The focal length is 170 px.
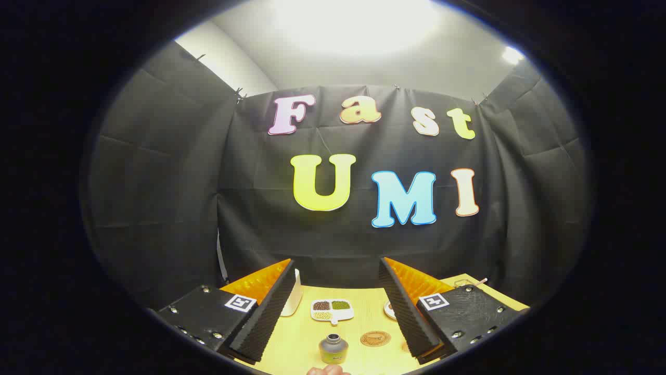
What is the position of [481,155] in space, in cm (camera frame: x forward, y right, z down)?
(77.7, 92.1, -28.4)

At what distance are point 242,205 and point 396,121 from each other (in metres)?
0.970

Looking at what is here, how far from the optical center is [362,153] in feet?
2.637

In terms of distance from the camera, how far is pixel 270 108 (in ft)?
2.810

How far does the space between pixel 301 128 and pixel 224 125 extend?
0.508 meters

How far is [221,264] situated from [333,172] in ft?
2.832

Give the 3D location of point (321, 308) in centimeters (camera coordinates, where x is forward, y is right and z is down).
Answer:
(50.5, -6.0, 49.3)

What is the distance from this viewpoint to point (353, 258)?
2.416 ft

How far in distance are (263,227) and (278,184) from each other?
0.259 metres

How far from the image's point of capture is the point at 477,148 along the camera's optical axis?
78.5 centimetres

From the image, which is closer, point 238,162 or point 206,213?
point 206,213

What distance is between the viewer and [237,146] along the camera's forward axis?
32.41 inches

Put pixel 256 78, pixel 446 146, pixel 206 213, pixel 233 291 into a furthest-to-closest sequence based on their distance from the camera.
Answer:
pixel 256 78, pixel 446 146, pixel 206 213, pixel 233 291

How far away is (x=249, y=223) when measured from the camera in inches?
30.34

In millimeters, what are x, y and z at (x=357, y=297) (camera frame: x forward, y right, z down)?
(600, 86, 508)

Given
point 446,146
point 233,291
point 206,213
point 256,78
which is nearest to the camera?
point 233,291

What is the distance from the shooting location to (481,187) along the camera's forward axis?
752 millimetres

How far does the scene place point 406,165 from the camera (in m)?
0.786

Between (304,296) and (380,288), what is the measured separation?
348mm

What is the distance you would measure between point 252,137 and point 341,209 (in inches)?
26.52

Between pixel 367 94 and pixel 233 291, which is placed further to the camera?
pixel 367 94

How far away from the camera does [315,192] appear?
30.62 inches

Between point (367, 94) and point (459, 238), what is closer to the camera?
point (459, 238)
